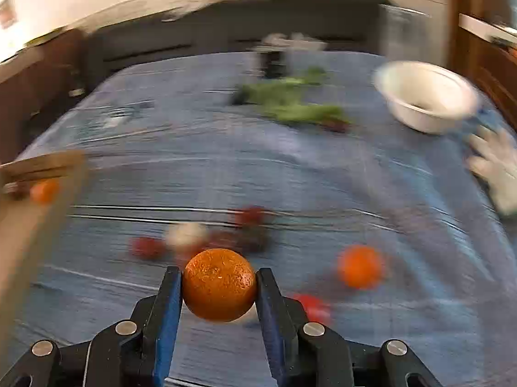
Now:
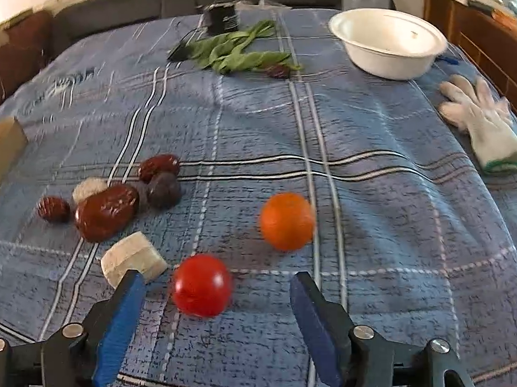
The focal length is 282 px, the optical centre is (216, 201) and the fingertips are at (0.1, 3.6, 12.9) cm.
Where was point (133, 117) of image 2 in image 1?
[209, 163]
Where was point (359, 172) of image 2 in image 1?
[410, 225]
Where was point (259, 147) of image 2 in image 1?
[332, 201]
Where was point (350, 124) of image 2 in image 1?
[399, 181]
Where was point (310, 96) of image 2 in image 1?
[364, 152]
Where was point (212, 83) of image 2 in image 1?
[279, 135]
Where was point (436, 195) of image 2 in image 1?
[465, 242]
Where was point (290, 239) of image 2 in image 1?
[365, 280]
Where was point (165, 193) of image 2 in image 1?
[263, 241]
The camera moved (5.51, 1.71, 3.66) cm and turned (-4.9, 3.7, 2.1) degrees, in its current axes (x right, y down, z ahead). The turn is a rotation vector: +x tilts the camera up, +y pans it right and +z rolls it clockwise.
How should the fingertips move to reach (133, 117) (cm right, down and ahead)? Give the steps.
In image 1: (209, 163)
Lens distortion: too large to triangulate
Depth by eye ≈ 26.9 cm
Right of the camera ≈ -8.4 cm
Down from the camera ≈ -8.5 cm
Offset = (right, down, depth) - fingertips = (-8.4, -8.5, 26.9) - (0.1, 3.6, 12.9) = (-8.5, -12.1, 14.0) cm
Between the fingers? no
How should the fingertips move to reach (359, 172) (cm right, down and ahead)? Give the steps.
In image 1: (410, 225)
Lens distortion: too large to triangulate
Depth by eye ≈ 17.7 cm
Right of the camera ≈ 10.0 cm
Down from the camera ≈ -2.0 cm
Offset = (right, down, depth) - fingertips = (10.0, -2.0, 17.7) - (0.1, 3.6, 12.9) = (9.9, -5.6, 4.8) cm
Between the fingers? no
